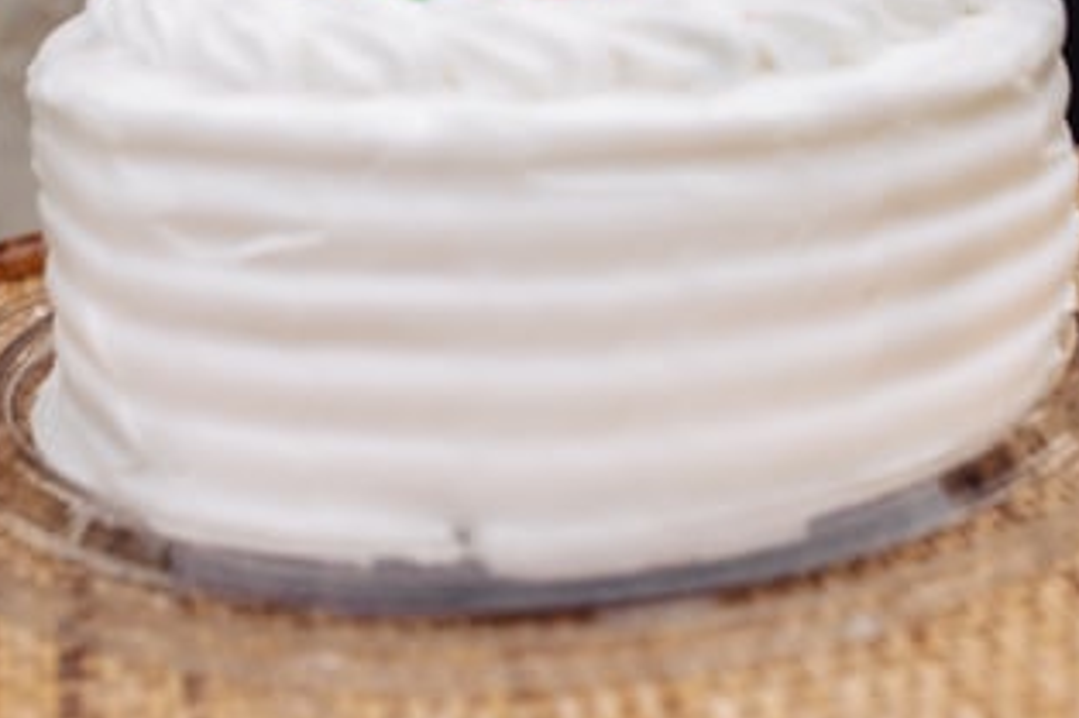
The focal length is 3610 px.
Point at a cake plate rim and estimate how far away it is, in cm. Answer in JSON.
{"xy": [472, 613], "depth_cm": 69.5}
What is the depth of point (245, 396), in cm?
71.2
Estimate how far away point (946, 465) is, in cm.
73.3
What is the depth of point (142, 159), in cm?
71.3
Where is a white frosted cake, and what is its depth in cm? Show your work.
Position in the image: (548, 235)
Edges: (53, 276), (1073, 183)
Apparent span = sqrt((1073 - 53)^2 + (276 - 183)^2) = 1024 px
Physical span: about 20.1 cm
Distance = focal length * physical span / apparent span = 3610 * 20.1 / 1024 = 70.9 cm
